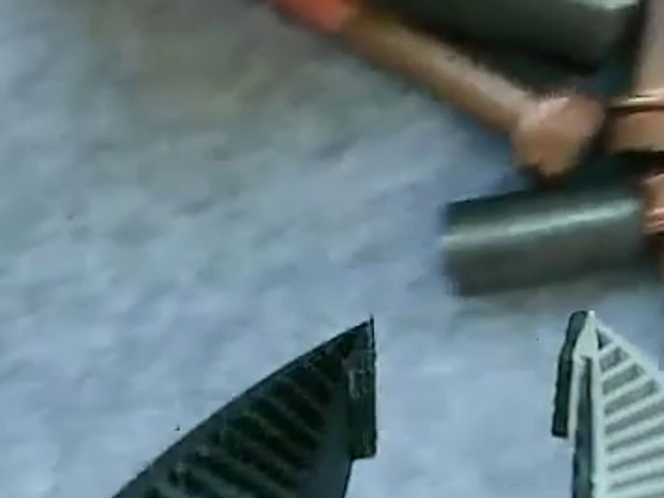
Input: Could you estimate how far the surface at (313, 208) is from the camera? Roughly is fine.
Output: 15 cm
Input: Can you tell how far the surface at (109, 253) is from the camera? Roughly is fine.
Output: 16 cm
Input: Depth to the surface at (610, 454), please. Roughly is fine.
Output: 9 cm
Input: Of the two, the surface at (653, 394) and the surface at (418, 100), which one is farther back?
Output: The surface at (418, 100)
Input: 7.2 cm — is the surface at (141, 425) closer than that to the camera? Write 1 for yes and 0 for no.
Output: 0
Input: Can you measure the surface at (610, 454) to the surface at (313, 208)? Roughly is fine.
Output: 8 cm
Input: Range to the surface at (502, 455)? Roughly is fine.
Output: 16 cm
